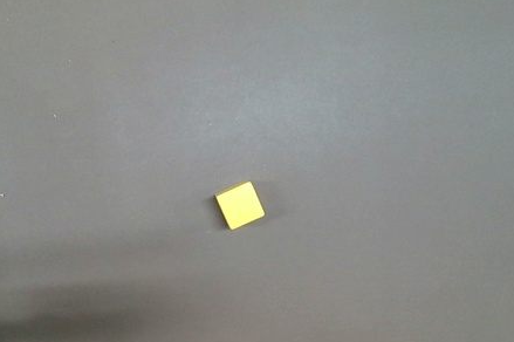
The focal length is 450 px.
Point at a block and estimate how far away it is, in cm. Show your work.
Location: (239, 202)
Endpoints: (232, 187), (248, 223)
Size in the image = √((248 − 232)² + (223 − 187)²) = 39 px
Real size ≈ 5.2 cm
Depth = focal length × real size / size in the image = 450 × 5.2 / 39 = 60.0 cm
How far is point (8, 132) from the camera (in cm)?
63.3
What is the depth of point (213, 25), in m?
0.613
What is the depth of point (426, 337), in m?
0.689
